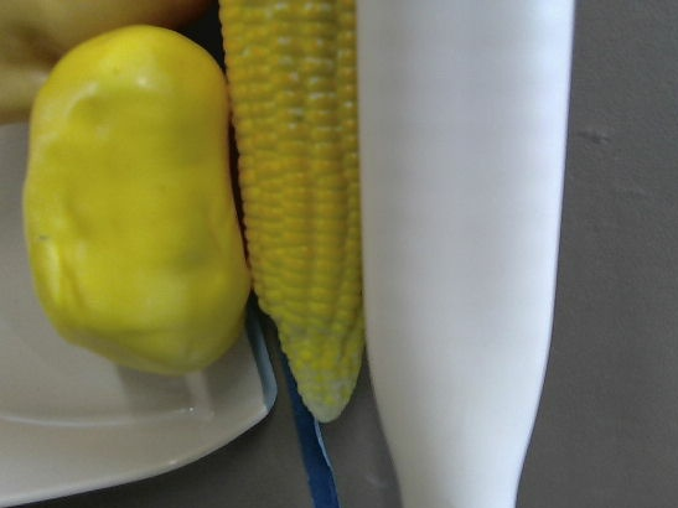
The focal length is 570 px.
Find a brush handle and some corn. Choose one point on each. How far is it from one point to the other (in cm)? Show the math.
Brush handle: at (464, 83), depth ≈ 8.9 cm
Corn: at (290, 50), depth ≈ 12.8 cm
Gap across the image ≈ 4.1 cm
Depth gap = 12.8 − 8.9 = 3.9 cm
Total distance = √(gap across the image² + depth gap²) = √(4.1² + 3.9²) = 5.7 cm
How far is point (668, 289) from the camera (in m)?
0.173
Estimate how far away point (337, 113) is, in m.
0.129
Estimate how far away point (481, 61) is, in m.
0.088
